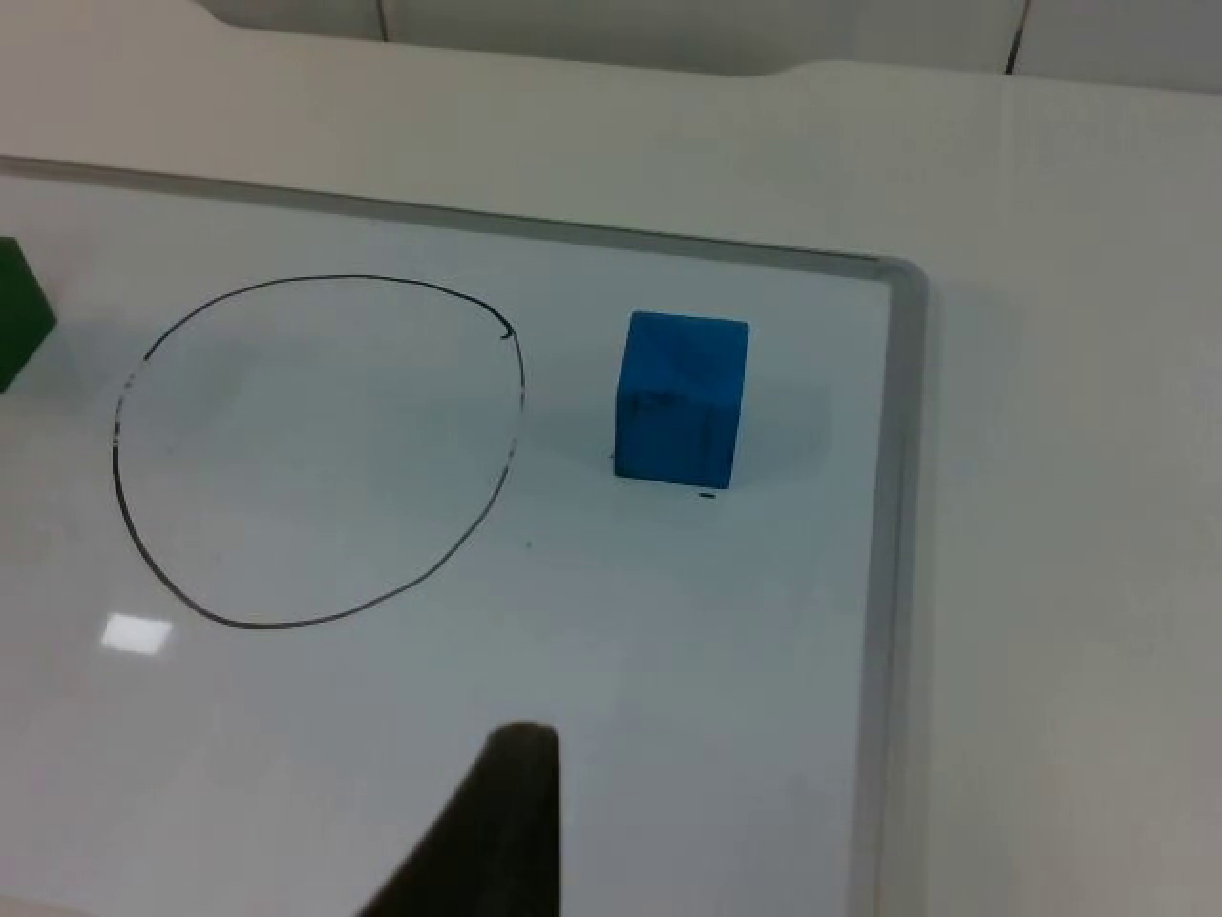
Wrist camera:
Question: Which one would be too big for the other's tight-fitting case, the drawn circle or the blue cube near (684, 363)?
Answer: the drawn circle

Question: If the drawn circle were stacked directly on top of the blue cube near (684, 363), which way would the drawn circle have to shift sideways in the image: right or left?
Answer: right

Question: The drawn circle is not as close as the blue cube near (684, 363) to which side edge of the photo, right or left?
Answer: right

